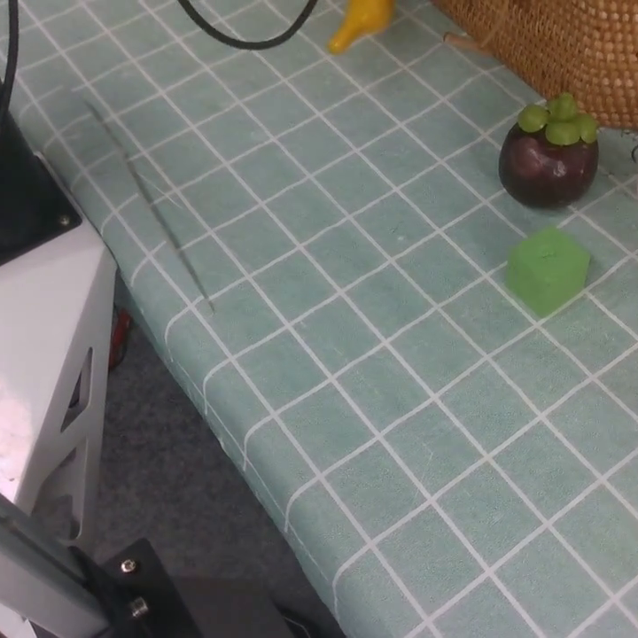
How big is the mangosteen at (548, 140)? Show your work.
Actual span ~ 6.7 cm
Edges: (548, 101), (548, 208)
Apparent span = 208 - 101 = 107 px
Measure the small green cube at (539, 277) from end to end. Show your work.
Actual span ~ 4.8 cm
Edges: (519, 299), (574, 240)
Apparent span = sqrt((574 - 519)**2 + (299 - 240)**2) = 81 px
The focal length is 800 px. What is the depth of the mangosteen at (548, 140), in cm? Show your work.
Distance from the camera = focal length * actual span / apparent span = 800 * 6.7 / 107 = 50.1 cm
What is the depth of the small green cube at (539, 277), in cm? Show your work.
Distance from the camera = focal length * actual span / apparent span = 800 * 4.8 / 81 = 47.4 cm
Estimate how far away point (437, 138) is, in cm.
57.8
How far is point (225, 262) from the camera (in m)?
0.524
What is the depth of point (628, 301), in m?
0.495
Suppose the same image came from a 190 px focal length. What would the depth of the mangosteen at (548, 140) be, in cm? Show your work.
Distance from the camera = focal length * actual span / apparent span = 190 * 6.7 / 107 = 11.9 cm
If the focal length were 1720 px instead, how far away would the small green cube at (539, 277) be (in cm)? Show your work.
Distance from the camera = focal length * actual span / apparent span = 1720 * 4.8 / 81 = 101.9 cm
